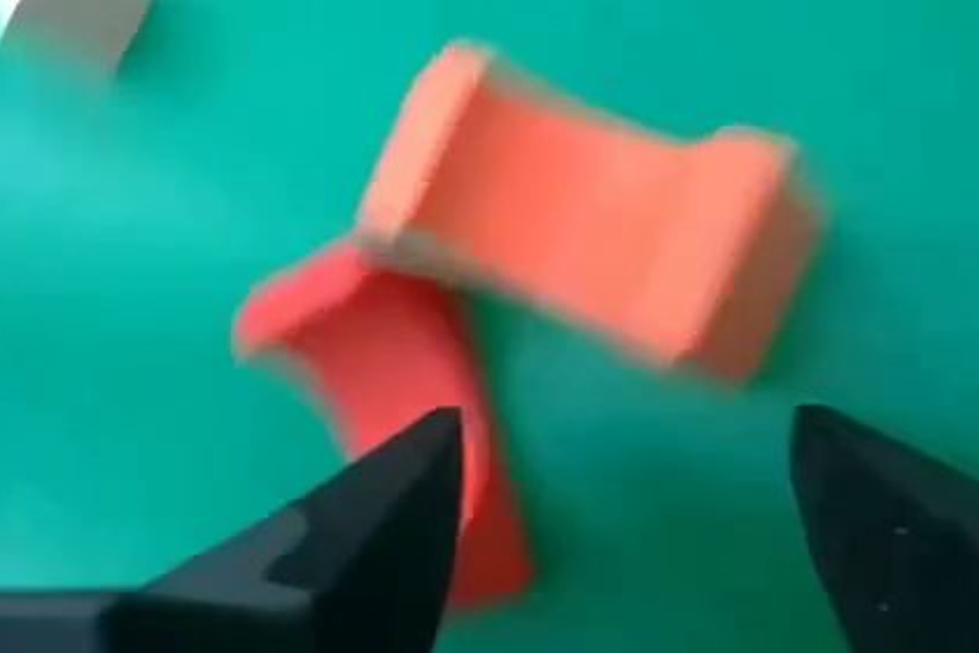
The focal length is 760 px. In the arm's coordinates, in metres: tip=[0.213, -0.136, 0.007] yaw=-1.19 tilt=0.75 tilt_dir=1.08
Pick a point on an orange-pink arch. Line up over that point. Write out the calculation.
Orange-pink arch: pixel (595, 234)
Going straight down, the gripper lands at: (666, 438)
Gap right in the picture ≈ -0.002 m
Gap up in the picture ≈ 0.030 m
Picture right, in the arm's axes = (cos(yaw), sin(yaw)) = (cos(-1.19), sin(-1.19)) = (0.372, -0.928)
Picture up, in the arm's axes = (-sin(yaw), cos(yaw)) = (0.928, 0.372)
Move = gap right · picture right + gap up · picture up = -0.002 · (0.372, -0.928) + 0.030 · (0.928, 0.372) = (0.027, 0.013) m
Target = tip + move = (0.213, -0.136) + (0.027, 0.013) = (0.240, -0.123) m
Distance to move = √(0.027² + 0.013²) = 0.030 m
Already lined up (within 0.02 m)? 0.030 ≥ 0.02, so no
